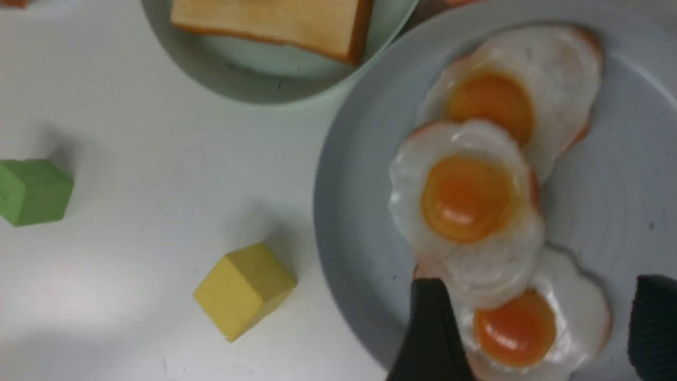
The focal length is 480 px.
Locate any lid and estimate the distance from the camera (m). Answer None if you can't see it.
None
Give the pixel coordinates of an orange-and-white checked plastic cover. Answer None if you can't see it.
None
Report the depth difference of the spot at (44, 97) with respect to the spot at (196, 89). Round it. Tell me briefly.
0.06 m more distance.
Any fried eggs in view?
yep
